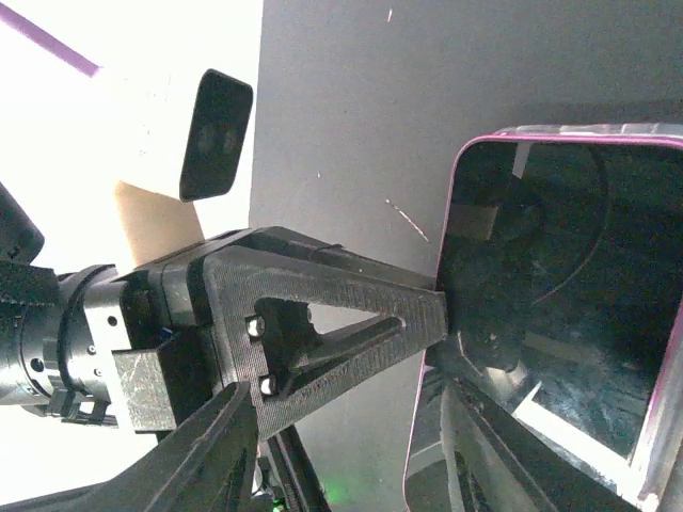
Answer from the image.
[INFO] direct distance the spot at pixel (522, 52)–the spot at pixel (140, 158) (cm): 13
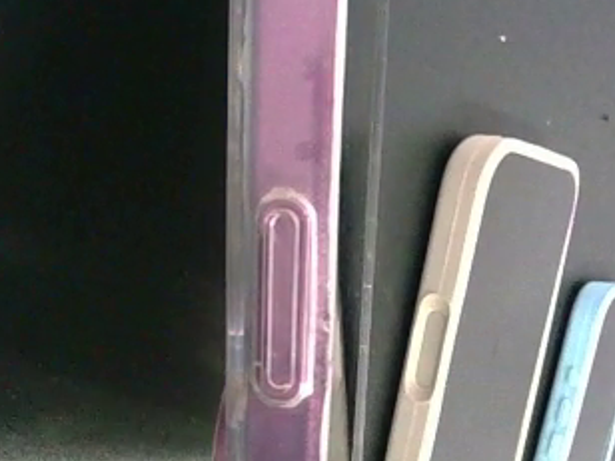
[INFO] direct distance the spot at pixel (552, 414)–the spot at pixel (536, 316) (cm): 8
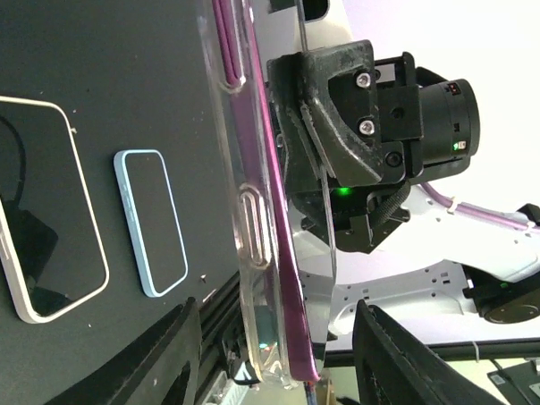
[INFO] direct distance the spot at pixel (155, 7)–the spot at pixel (441, 172) (cm): 42
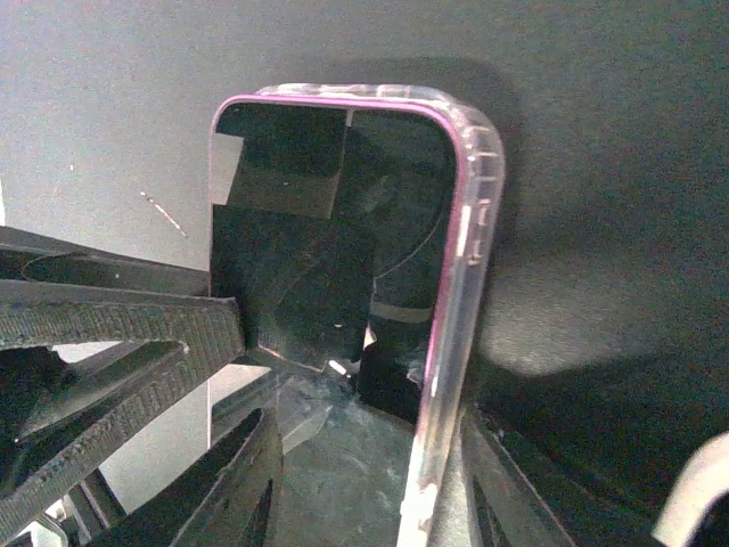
[INFO] direct distance the spot at pixel (66, 42)–the spot at pixel (337, 341) (cm): 23
